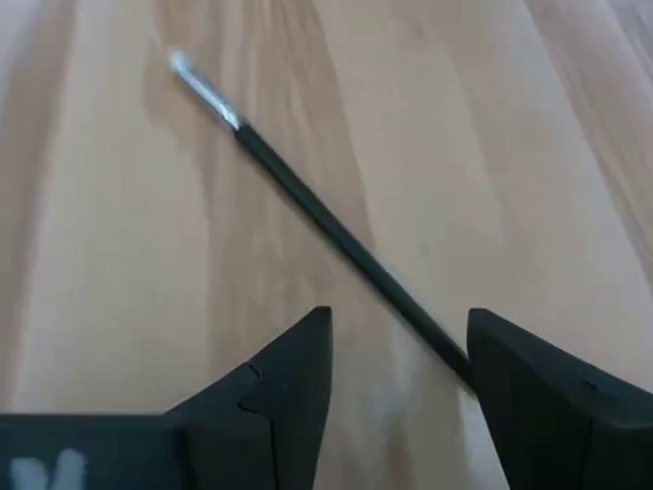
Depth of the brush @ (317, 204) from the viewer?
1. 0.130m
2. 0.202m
1.
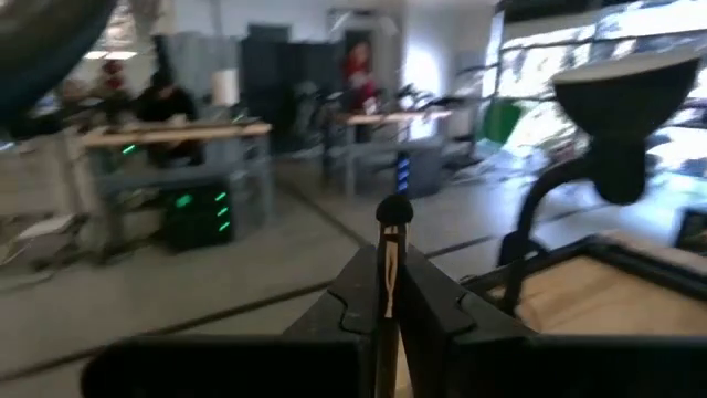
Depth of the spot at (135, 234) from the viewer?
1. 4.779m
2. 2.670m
2.
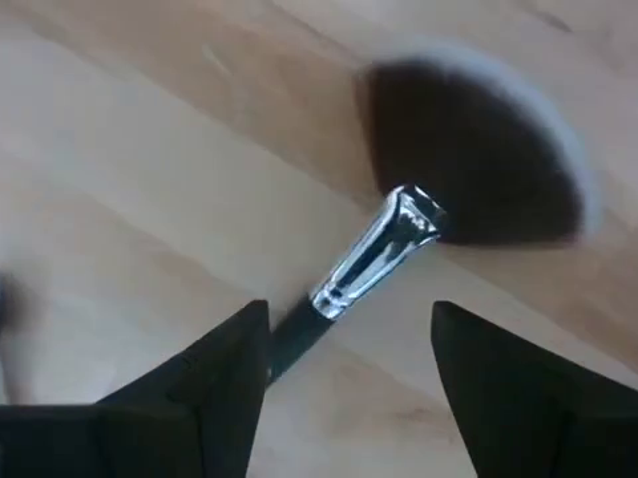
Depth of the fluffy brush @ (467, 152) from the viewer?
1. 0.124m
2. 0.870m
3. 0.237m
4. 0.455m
1.
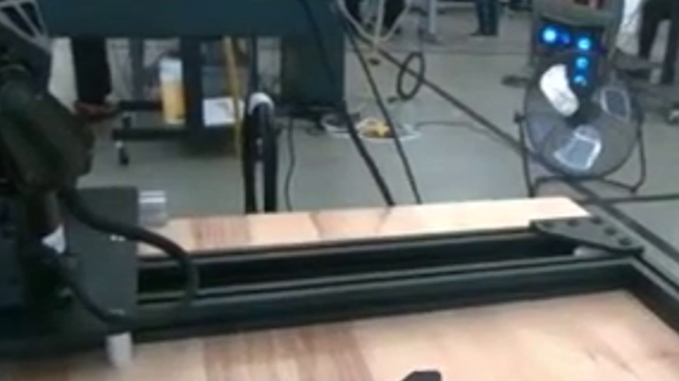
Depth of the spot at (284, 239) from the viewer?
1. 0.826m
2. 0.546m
2.
